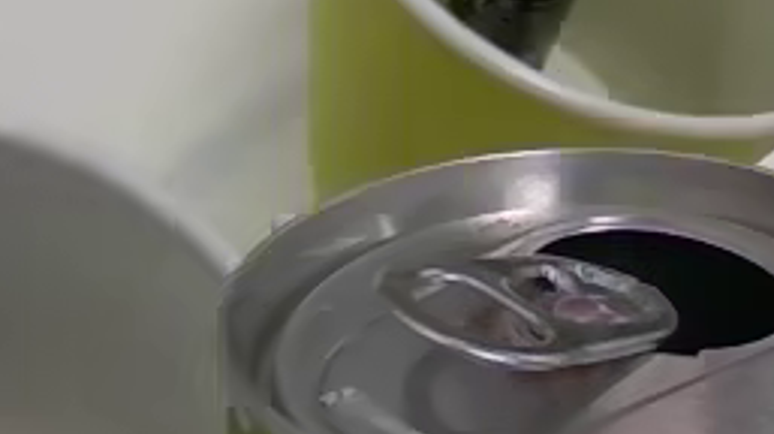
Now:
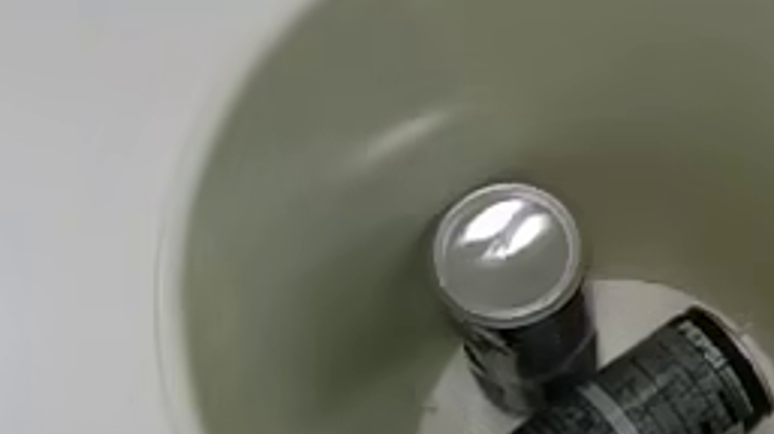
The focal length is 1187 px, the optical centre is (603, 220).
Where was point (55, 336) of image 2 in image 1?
out of view
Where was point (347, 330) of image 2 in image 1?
out of view
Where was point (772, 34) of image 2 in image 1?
out of view
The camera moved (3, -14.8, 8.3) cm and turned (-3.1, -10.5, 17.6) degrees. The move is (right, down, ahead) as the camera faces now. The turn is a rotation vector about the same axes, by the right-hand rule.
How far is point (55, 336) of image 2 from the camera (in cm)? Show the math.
Match in image 1: out of view, so can't triangulate
Estimated depth ≈ 47.9 cm
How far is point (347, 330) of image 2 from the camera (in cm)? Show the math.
Match in image 1: out of view, so can't triangulate
Estimated depth ≈ 36.9 cm
